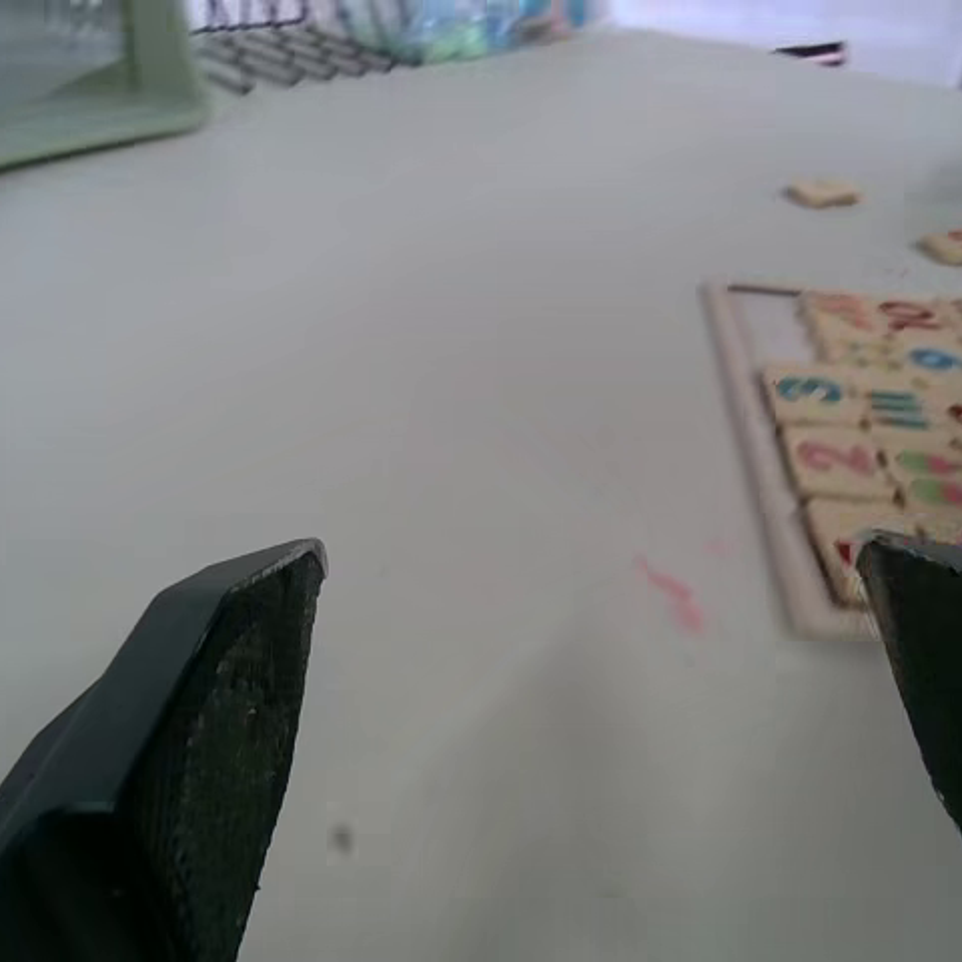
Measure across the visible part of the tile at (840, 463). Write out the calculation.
Real span ≈ 2.8 cm
Opposite edges: (787, 459), (880, 466)
Span in pixels = √((880 - 787)² + (466 - 459)²) = 93 px
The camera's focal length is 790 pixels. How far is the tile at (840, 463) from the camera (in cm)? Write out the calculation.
Distance from the camera = focal length × real span / span in pixels = 790 × 2.8 / 93 = 23.8 cm
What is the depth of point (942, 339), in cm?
29.8
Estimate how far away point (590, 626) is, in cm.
18.1
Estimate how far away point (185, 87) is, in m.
0.474
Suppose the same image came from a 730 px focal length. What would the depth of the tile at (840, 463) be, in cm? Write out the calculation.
Distance from the camera = focal length × real span / span in pixels = 730 × 2.8 / 93 = 22.0 cm
